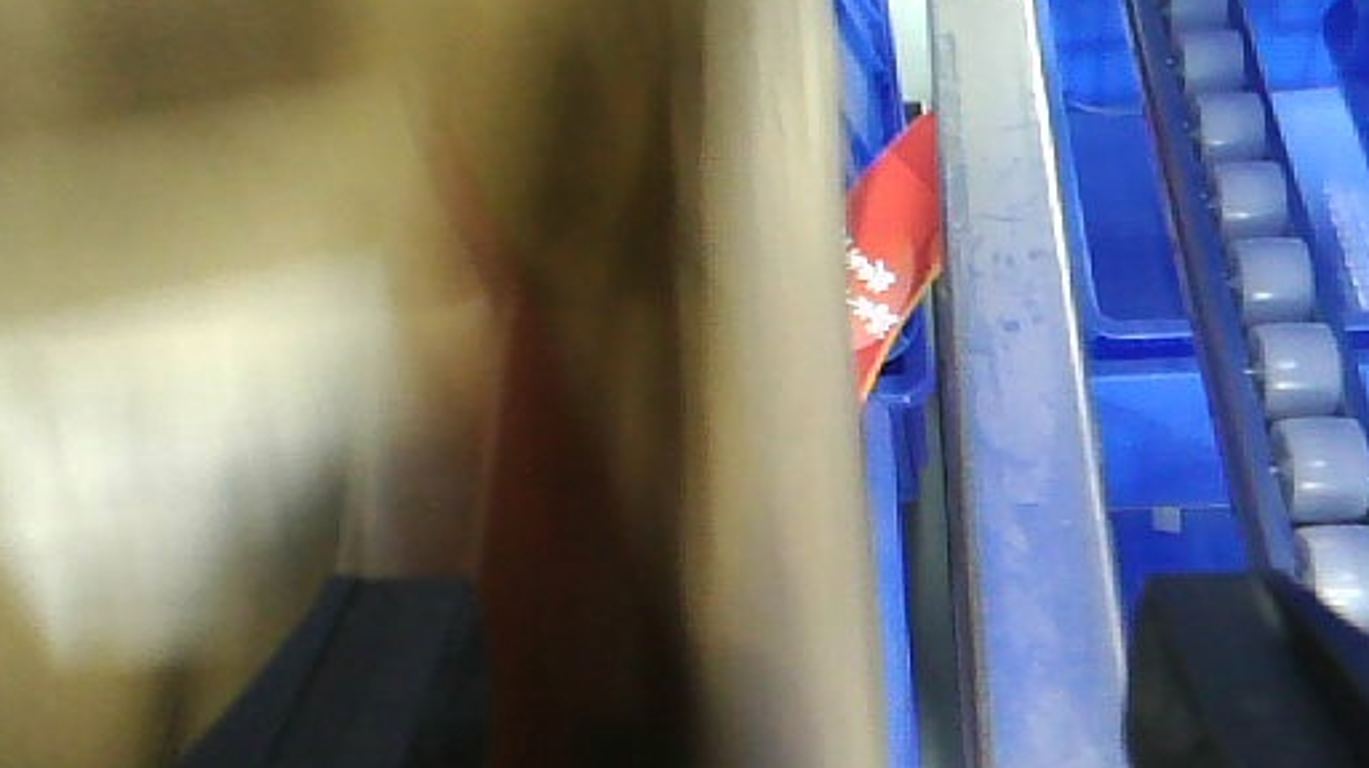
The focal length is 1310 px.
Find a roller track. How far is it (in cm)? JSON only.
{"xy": [1284, 300], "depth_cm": 40.3}
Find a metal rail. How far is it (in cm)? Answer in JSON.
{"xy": [1004, 380], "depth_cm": 35.8}
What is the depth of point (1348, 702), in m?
0.09
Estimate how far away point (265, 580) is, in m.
0.29
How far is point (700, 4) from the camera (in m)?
0.20
